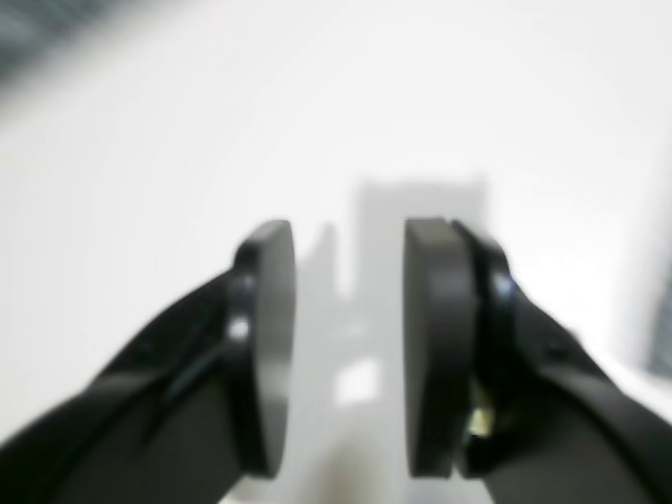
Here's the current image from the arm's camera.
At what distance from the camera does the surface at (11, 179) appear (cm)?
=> 22.3 cm
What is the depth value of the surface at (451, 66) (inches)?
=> 6.7 in
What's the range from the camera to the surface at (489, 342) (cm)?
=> 8.8 cm
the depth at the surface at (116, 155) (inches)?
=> 8.2 in
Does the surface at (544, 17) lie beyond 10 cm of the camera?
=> yep
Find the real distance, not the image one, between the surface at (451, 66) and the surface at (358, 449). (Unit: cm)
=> 11.0 cm
